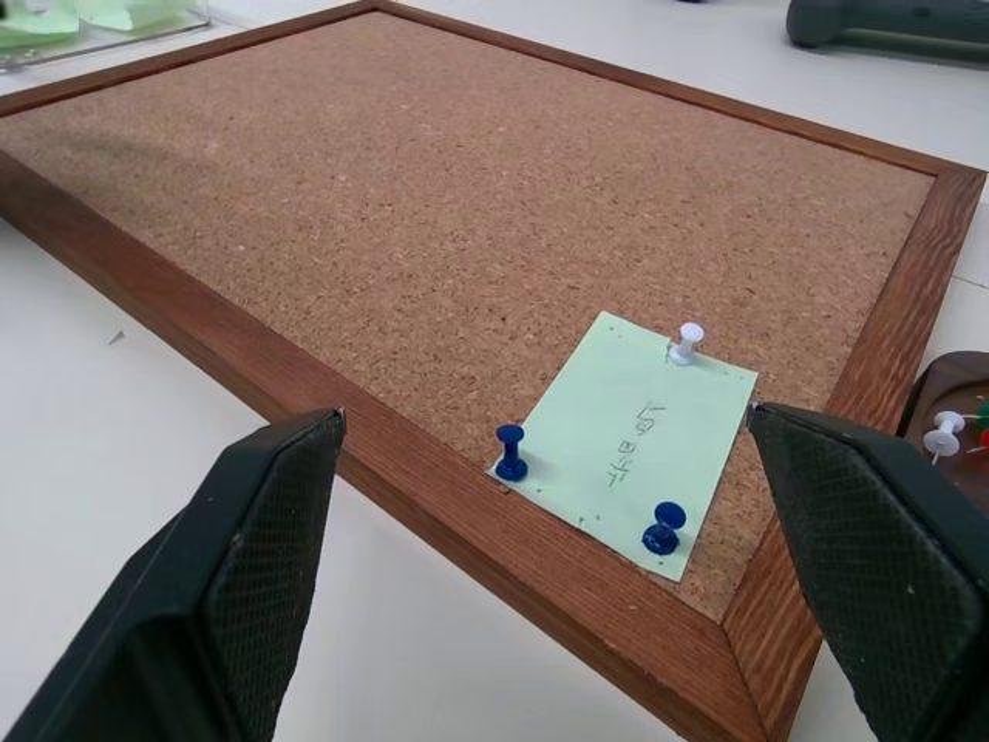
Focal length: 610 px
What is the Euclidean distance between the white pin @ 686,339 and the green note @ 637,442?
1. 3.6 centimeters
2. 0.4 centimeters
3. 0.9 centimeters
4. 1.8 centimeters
1.
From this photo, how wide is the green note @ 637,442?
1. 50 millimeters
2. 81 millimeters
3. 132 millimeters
1.
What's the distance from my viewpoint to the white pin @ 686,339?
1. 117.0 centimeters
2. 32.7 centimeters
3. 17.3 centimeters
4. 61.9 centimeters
3.
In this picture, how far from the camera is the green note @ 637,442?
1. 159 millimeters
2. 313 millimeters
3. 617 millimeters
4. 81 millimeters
1.
